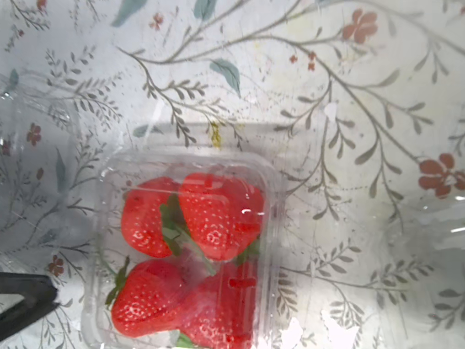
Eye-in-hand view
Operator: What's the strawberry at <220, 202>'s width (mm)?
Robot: Approx. 37 millimetres
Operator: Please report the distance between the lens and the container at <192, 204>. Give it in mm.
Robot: Approx. 142 millimetres
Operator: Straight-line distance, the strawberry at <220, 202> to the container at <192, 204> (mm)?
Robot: Approx. 14 millimetres
